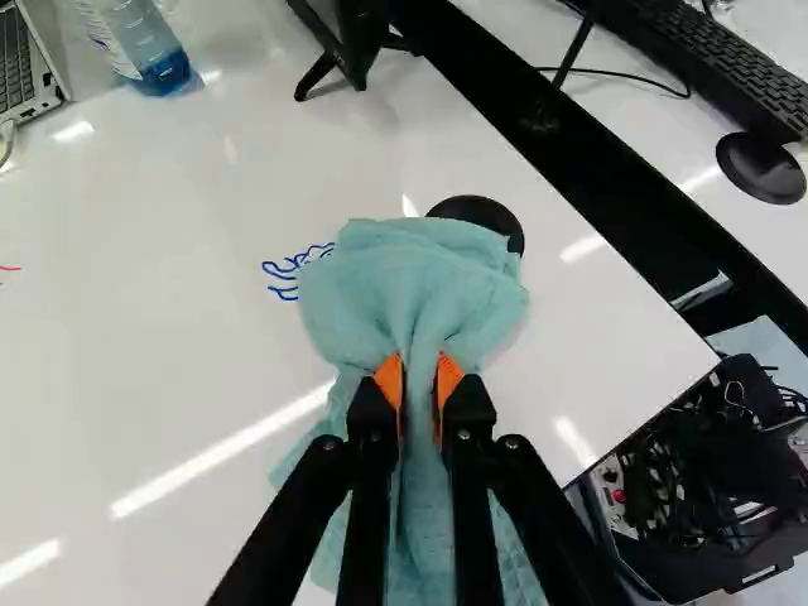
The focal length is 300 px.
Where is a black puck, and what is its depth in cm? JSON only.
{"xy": [485, 213], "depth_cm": 26.6}
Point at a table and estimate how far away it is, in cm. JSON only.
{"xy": [152, 340], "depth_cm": 23.1}
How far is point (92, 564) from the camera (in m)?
0.179
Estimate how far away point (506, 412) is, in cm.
21.1
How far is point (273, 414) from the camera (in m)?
0.212
